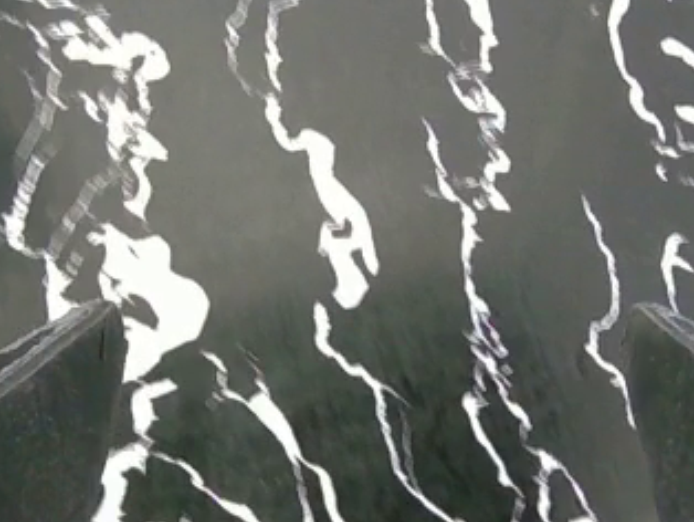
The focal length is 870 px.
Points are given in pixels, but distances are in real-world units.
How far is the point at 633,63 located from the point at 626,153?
0.031 metres

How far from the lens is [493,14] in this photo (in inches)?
10.08

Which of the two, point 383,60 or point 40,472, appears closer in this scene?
point 40,472

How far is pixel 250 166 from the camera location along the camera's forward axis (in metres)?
0.240

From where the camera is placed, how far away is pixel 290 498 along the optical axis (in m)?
0.205

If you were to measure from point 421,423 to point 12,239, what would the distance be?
120mm

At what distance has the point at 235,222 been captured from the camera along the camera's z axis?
0.768 feet

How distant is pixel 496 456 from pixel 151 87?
0.142 metres

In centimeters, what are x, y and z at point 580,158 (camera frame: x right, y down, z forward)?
(6.4, -2.8, 23.5)

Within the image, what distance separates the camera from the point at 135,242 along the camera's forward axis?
0.766ft

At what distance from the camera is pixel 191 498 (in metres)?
0.206

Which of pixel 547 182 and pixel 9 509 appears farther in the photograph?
pixel 547 182

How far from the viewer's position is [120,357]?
0.500ft

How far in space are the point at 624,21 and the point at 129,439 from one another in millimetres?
181

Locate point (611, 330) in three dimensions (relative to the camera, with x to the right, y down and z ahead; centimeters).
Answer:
(6.6, 1.7, 21.5)

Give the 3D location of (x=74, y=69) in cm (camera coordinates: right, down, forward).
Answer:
(-8.1, -5.7, 25.8)

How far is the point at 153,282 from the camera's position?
229mm

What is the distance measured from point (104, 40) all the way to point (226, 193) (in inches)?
2.64

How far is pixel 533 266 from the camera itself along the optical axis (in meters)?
0.223

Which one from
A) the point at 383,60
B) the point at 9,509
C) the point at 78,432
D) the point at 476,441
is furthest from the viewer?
the point at 383,60

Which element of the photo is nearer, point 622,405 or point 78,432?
point 78,432

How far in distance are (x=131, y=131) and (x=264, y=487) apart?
0.108m

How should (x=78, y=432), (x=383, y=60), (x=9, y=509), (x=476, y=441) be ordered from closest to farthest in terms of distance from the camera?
(x=9, y=509) < (x=78, y=432) < (x=476, y=441) < (x=383, y=60)
